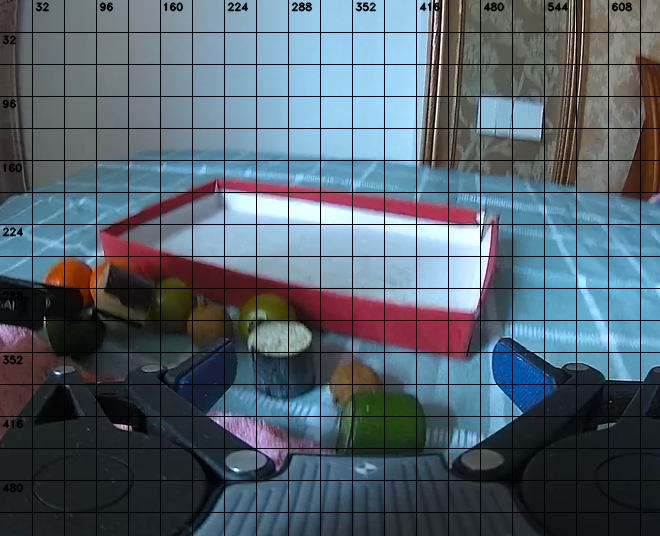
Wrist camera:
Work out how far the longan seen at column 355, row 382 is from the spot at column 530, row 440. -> 13 cm
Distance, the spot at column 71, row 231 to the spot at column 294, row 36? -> 72 cm
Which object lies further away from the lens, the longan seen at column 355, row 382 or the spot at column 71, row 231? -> The spot at column 71, row 231
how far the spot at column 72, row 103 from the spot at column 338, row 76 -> 79 cm
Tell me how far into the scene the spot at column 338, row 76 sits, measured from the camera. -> 90 cm
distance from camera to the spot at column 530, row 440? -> 6 cm
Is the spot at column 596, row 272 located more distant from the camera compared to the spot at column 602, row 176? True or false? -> False
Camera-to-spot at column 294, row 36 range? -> 86 cm
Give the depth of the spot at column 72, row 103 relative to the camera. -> 94 cm
